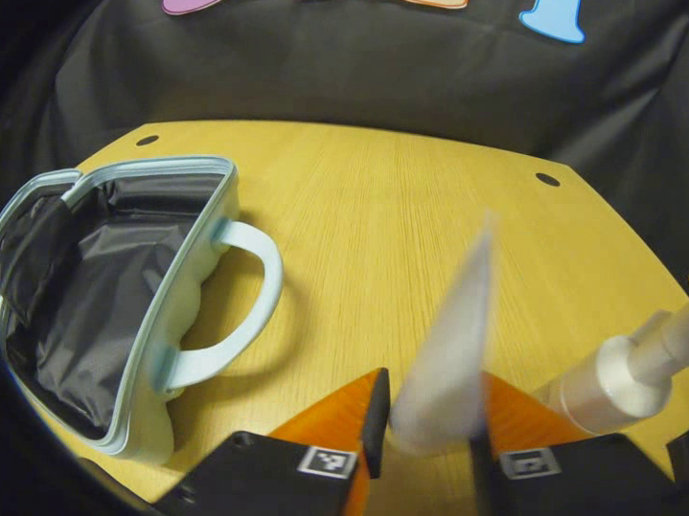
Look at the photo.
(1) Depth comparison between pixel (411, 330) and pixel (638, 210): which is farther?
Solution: pixel (638, 210)
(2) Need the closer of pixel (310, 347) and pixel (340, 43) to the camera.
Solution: pixel (310, 347)
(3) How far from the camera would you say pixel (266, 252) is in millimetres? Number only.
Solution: 221
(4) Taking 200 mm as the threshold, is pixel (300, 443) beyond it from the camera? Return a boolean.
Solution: false
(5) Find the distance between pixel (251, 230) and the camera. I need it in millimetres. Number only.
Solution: 237
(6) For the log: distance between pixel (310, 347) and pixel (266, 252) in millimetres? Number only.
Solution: 83
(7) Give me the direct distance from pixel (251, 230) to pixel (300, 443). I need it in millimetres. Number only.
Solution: 187
